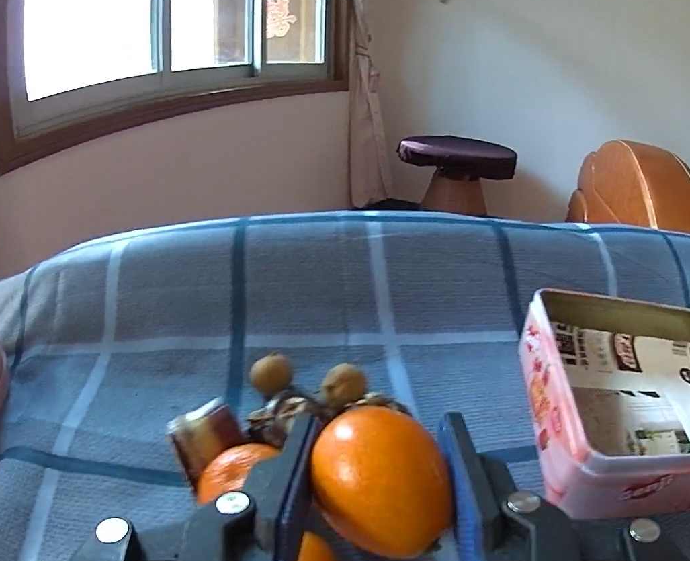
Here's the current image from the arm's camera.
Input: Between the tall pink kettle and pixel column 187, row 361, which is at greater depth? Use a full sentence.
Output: The camera can't see the tall pink kettle from here.
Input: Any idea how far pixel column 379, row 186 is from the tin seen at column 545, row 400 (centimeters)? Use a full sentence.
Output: The direct distance between pixel column 379, row 186 and the tin seen at column 545, row 400 works out to 231.0 cm.
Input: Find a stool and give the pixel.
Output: column 456, row 171
